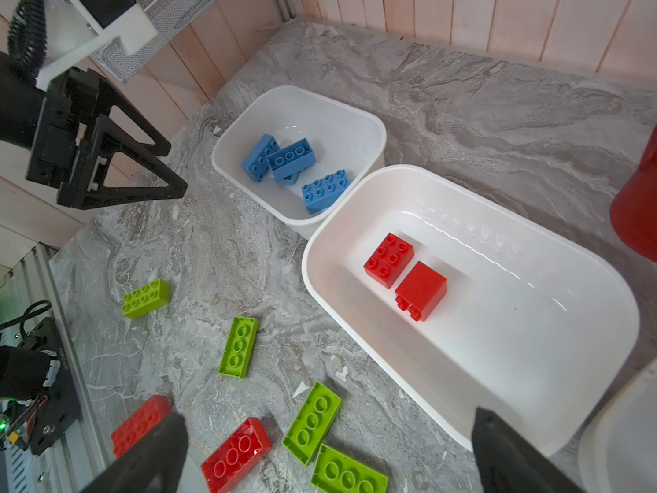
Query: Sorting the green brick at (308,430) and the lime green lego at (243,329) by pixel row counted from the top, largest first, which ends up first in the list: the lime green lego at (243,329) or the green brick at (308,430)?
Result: the green brick
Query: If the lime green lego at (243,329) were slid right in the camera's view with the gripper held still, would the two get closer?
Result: yes
